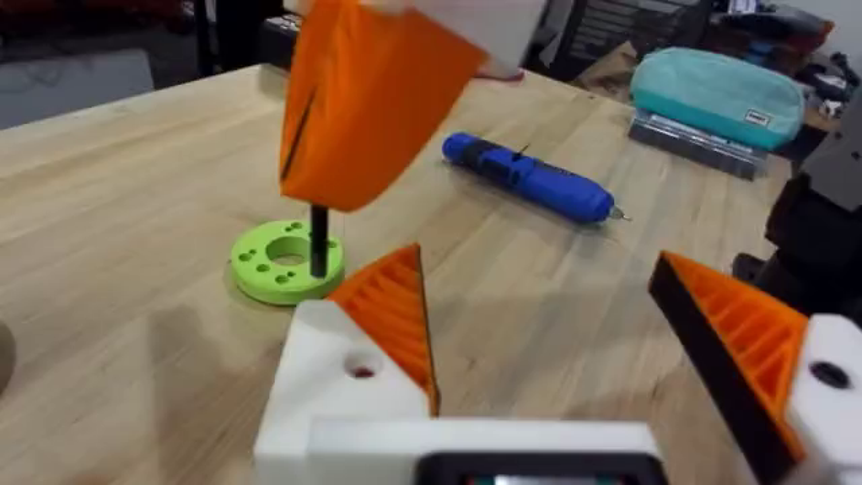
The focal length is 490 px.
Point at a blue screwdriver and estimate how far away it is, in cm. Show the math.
Location: (546, 183)
Endpoints: (446, 138), (623, 219)
Apparent size = sqrt((623 - 446)^2 + (219 - 138)^2) = 195 px
Physical size ≈ 22.5 cm
Depth = focal length * physical size / apparent size = 490 * 22.5 / 195 = 56.5 cm
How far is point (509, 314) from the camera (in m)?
0.410
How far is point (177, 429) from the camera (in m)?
0.287
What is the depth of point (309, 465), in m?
0.119
